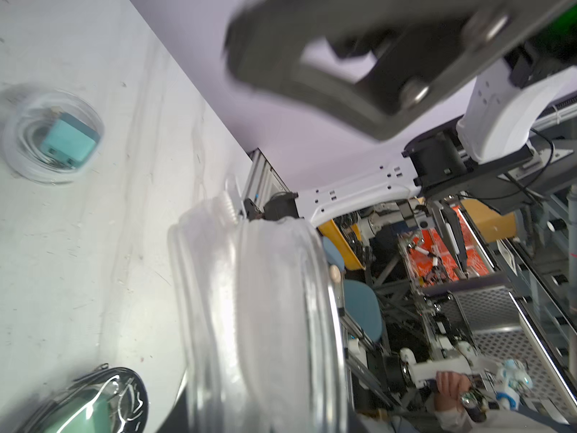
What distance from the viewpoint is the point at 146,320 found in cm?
29.4

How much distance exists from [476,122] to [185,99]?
509mm

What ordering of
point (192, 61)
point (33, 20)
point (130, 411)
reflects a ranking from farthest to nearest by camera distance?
point (192, 61) → point (33, 20) → point (130, 411)

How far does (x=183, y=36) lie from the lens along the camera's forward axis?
1.805 feet

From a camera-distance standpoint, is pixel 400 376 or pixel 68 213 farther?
pixel 68 213

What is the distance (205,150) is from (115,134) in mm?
195

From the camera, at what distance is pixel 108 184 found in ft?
1.01

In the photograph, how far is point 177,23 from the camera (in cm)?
53.4

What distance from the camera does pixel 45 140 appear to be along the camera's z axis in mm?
232

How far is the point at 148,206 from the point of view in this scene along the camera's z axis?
1.140ft

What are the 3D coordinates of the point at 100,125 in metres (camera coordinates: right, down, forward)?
(-0.238, -0.108, 0.284)

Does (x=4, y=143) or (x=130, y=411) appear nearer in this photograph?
(x=130, y=411)

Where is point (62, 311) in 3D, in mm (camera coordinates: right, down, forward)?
(-229, 90, 225)

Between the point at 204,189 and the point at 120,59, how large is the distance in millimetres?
254

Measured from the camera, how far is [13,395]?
7.14 inches

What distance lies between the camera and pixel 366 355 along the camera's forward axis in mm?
900

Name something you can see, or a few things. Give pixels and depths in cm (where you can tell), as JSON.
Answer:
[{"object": "black-rimmed case", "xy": [93, 404]}, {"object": "teal adapter", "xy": [53, 138], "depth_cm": 23.8}]

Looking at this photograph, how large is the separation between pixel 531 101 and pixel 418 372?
3.088 ft
